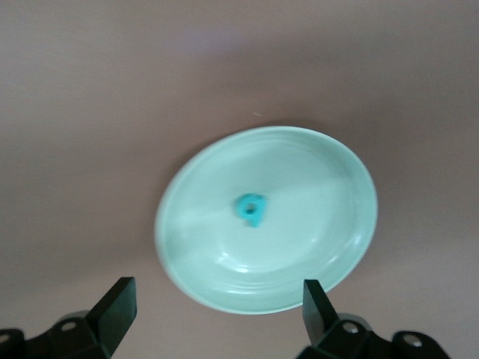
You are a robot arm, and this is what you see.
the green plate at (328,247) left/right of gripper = right
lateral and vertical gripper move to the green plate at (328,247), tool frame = 102 mm right / 23 mm down
